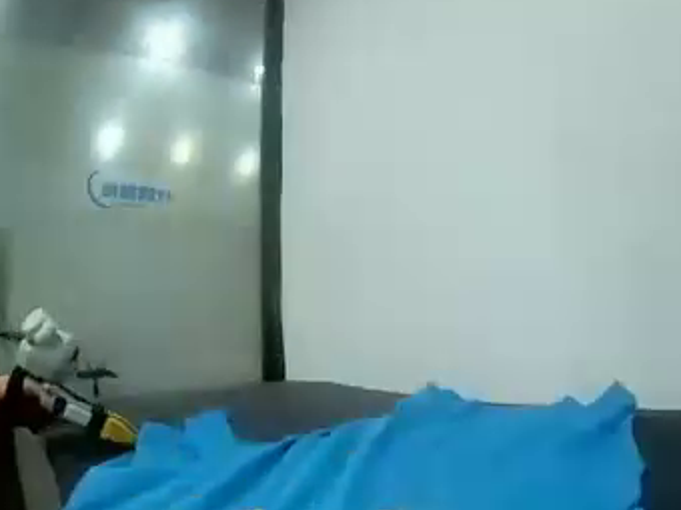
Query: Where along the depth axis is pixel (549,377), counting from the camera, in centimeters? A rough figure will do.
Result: 65 cm
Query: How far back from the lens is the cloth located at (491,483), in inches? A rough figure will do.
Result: 12 in
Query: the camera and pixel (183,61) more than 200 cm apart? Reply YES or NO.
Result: NO
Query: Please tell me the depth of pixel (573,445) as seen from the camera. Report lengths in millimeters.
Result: 362 mm
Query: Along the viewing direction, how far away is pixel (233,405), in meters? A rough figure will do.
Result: 0.76 m
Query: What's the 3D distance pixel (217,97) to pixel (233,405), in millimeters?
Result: 966 mm
